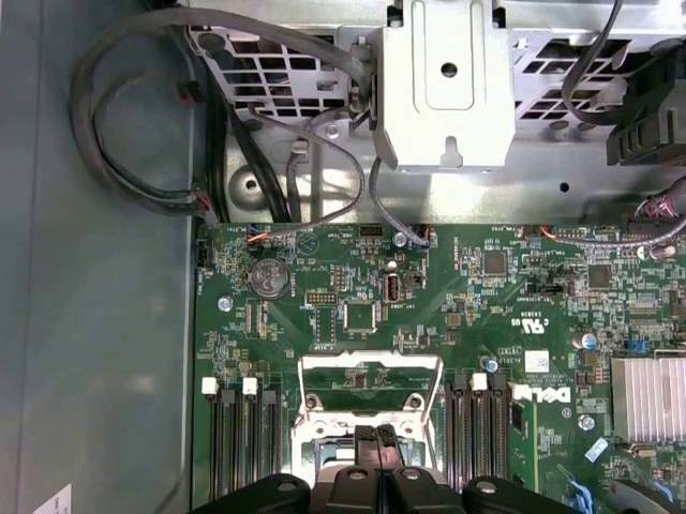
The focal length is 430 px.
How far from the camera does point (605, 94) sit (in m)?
0.21

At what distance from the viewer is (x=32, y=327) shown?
4.37 inches

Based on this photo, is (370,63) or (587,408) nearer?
(370,63)

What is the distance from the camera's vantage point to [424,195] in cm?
24.8

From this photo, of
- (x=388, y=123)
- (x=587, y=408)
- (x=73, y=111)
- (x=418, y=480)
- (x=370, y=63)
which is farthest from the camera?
(x=587, y=408)

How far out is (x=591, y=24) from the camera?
159 mm

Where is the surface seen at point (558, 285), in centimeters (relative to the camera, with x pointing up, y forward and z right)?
(-1.2, 22.2, 11.4)

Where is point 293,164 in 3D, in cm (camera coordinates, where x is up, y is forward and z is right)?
(5.7, 24.7, -2.8)

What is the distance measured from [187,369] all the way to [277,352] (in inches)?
1.86

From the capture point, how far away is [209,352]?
22.7 cm

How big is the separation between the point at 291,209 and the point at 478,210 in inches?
4.31

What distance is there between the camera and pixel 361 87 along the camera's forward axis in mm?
170

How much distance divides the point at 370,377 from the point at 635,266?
159 mm

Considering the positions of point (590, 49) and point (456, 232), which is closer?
point (590, 49)

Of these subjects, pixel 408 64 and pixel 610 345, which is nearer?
pixel 408 64

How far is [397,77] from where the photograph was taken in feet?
0.51

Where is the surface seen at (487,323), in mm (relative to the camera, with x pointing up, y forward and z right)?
(-33, 230, 79)

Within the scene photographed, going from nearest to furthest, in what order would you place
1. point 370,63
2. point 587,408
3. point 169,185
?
point 370,63 < point 169,185 < point 587,408

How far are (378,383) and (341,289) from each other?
5.4 cm

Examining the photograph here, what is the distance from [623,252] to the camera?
23.3 cm

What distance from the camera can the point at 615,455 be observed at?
0.23 metres

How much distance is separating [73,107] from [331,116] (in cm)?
13.3

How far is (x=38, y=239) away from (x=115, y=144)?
0.166 feet
